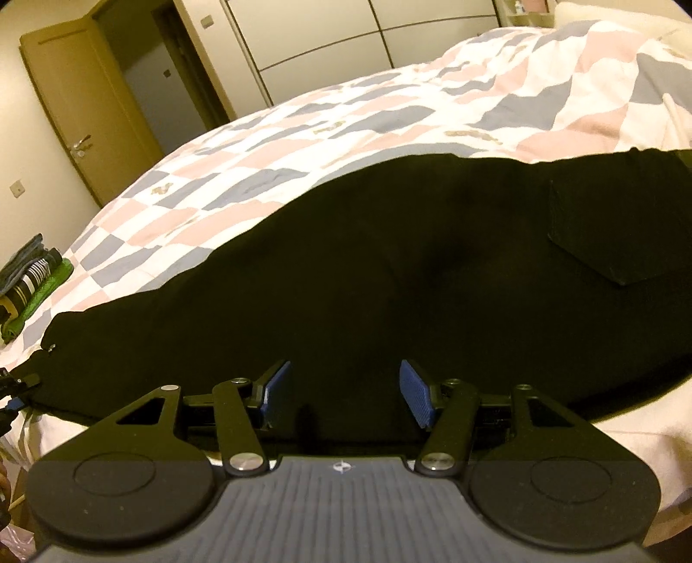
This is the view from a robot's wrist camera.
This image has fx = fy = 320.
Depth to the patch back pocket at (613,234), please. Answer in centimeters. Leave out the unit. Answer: 14.0
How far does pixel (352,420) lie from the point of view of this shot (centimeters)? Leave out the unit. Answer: 15.2
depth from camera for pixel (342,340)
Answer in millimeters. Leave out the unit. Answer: 179
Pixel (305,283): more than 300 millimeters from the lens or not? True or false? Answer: False
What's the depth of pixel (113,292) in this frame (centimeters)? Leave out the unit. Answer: 39.6
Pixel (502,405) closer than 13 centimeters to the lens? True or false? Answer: True
